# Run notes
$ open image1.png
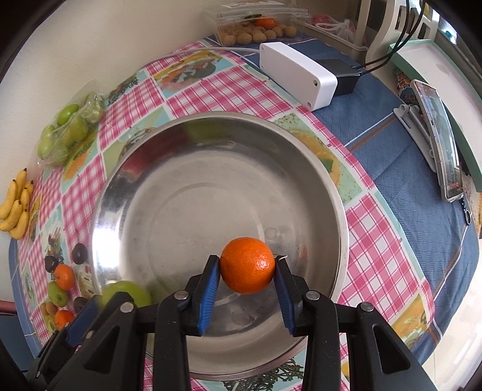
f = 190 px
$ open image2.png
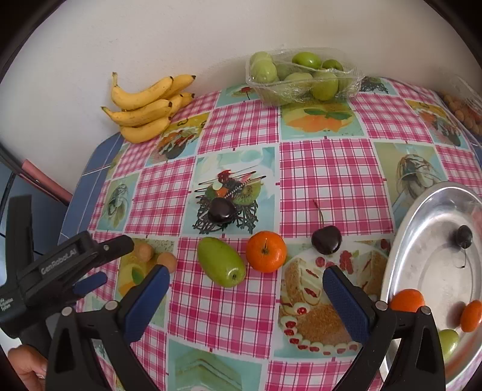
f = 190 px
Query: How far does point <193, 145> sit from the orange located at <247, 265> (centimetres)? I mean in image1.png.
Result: 13.3cm
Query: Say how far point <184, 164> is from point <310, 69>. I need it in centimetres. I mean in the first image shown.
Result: 16.9cm
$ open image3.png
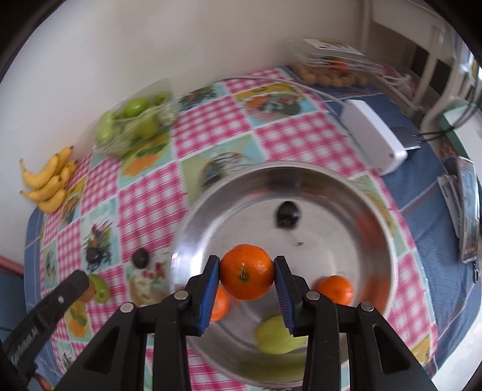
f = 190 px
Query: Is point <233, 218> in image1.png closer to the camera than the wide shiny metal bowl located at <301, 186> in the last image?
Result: Yes
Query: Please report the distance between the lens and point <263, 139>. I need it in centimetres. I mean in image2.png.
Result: 23.7cm
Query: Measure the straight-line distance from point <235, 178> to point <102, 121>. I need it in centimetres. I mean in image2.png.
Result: 57.5cm
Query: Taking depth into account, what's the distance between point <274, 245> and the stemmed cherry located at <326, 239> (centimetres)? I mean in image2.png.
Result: 4.5cm
